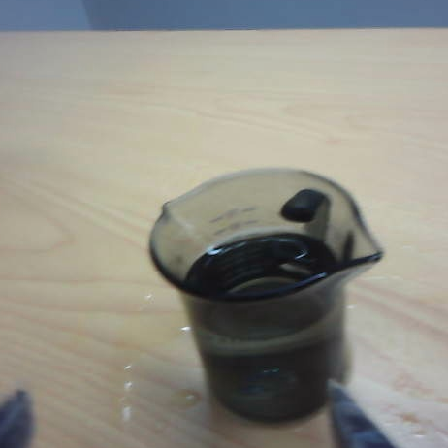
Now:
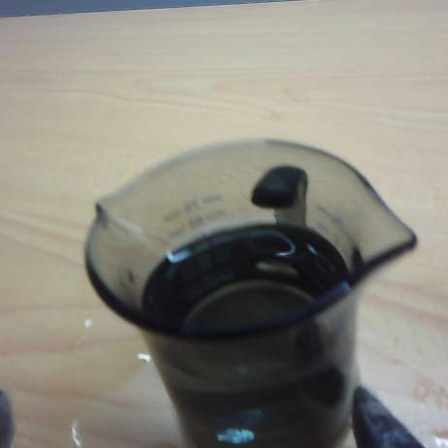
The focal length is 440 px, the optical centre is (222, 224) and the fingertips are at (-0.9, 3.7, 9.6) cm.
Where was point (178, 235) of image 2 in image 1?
[220, 234]
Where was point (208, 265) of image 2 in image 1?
[241, 260]
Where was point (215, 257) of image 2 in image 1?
[247, 255]
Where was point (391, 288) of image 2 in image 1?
[398, 300]
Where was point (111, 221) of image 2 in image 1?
[171, 218]
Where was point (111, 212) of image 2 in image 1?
[172, 211]
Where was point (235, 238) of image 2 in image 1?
[264, 241]
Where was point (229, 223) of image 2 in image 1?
[260, 230]
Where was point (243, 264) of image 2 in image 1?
[271, 263]
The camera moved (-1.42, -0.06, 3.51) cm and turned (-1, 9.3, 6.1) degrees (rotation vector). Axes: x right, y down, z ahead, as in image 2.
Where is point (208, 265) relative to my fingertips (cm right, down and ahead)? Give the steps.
Match in image 1: (241, 260)
Lens distortion: small
Without the rotation = (241, 260) rotated by (1, -9.3, -6.1) degrees = (173, 254)
Shift in x = 173 − 208 = -35 px
Pixels from centre = 173 − 222 = -49 px
Depth = (focal length × move right − pixels from centre × move ahead) / shift = (440 × (-1.42) − (-49) × 3.51) / (-35) = (-624.8 − (-171.99)) / (-35) = -452.81 / (-35) = 12.9 cm
Right of the camera = (x − centre x) × depth / focal length = (208 − 222) × 12.9 / 440 = -0.4 cm
Down from the camera = (y − centre y) × depth / focal length = (265 − 224) × 12.9 / 440 = 1.2 cm
From the fingertips = (right, down, depth) − fingertips = (-0.4, 1.2, 12.9) − (-0.9, 3.7, 9.6) = (0.5, -2.5, 3.3) cm
Would the fingertips close on that exact spot? no
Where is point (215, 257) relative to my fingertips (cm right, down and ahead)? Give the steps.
Match in image 1: (247, 255)
Lens distortion: small
Without the rotation = (247, 255) rotated by (1, -9.3, -6.1) degrees = (178, 248)
Shift in x = 178 − 215 = -37 px
Pixels from centre = 178 − 222 = -44 px
Depth = (focal length × move right − pixels from centre × move ahead) / shift = (440 × (-1.42) − (-44) × 3.51) / (-37) = (-624.8 − (-154.44)) / (-37) = -470.36 / (-37) = 12.7 cm
Right of the camera = (x − centre x) × depth / focal length = (215 − 222) × 12.7 / 440 = -0.2 cm
Down from the camera = (y − centre y) × depth / focal length = (257 − 224) × 12.7 / 440 = 1.0 cm
From the fingertips = (right, down, depth) − fingertips = (-0.2, 1.0, 12.7) − (-0.9, 3.7, 9.6) = (0.7, -2.7, 3.1) cm
Would the fingertips close on that exact spot? no
